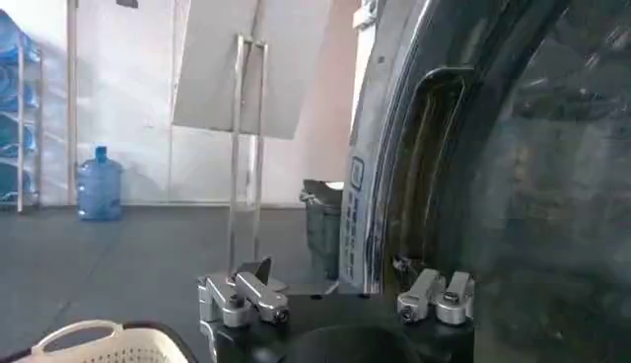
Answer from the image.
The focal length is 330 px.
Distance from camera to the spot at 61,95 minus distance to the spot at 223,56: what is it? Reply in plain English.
by 1.20 m
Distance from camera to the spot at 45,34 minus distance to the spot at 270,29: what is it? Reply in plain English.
by 1.06 m
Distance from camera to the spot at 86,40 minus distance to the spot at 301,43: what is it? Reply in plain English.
by 1.09 m
